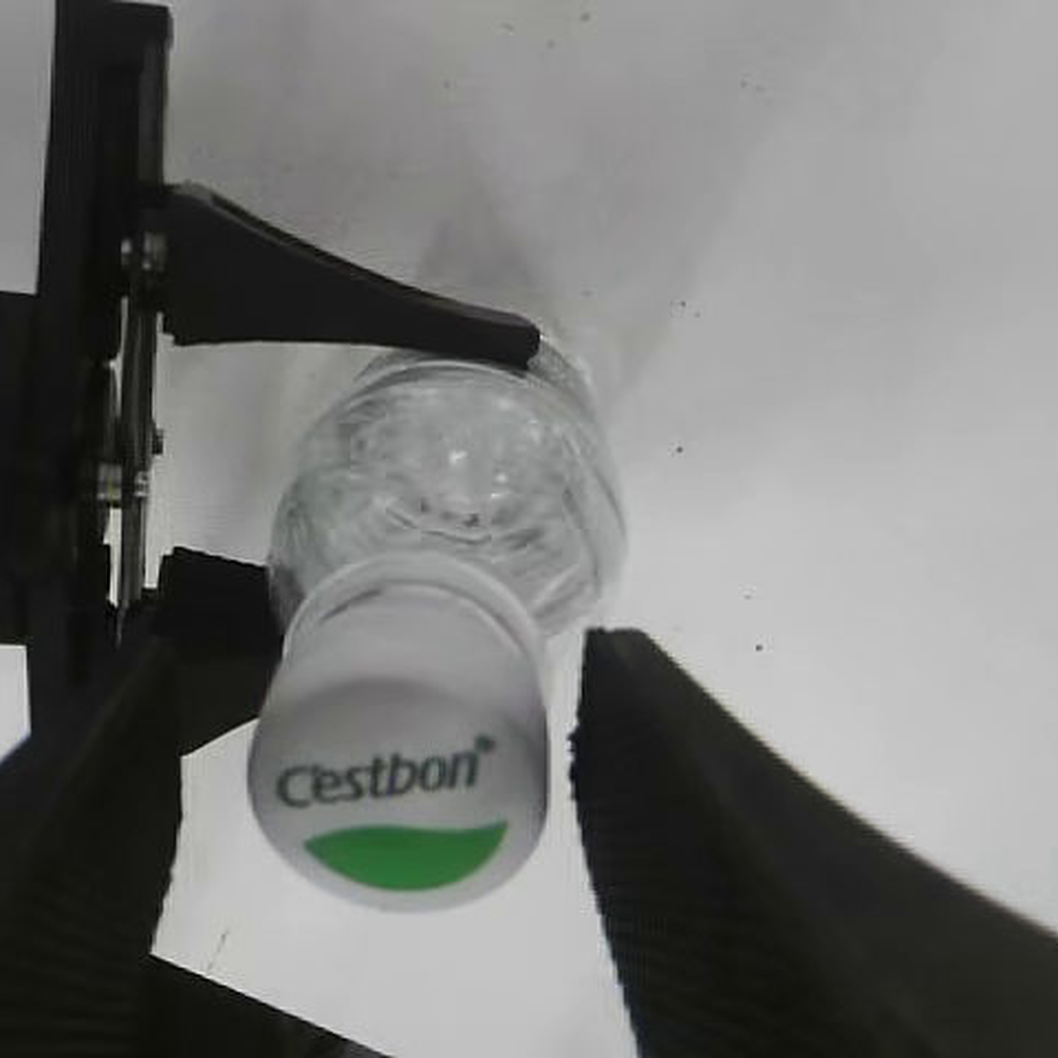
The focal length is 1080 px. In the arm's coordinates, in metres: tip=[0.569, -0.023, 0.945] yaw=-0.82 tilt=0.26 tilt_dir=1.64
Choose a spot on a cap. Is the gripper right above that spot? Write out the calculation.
Cap: pixel (397, 752)
Where the gripper would land: (380, 715)
Gap right in the image ≈ 0.004 m
Gap up in the image ≈ 0.003 m
Image right, in the arm's axes = (cos(yaw), sin(yaw)) = (cos(-0.82), sin(-0.82)) = (0.682, -0.731)
Image up, in the arm's axes = (-sin(yaw), cos(yaw)) = (0.731, 0.682)
Move = gap right · image right + gap up · image up = 0.004 · (0.682, -0.731) + 0.003 · (0.731, 0.682) = (0.005, -0.001) m
New position = tip + move = (0.569, -0.023) + (0.005, -0.001) = (0.574, -0.024) m
Distance to move = √(0.005² + (-0.001)²) = 0.005 m
Lined up (within 0.02 m)? 0.005 < 0.02, so yes
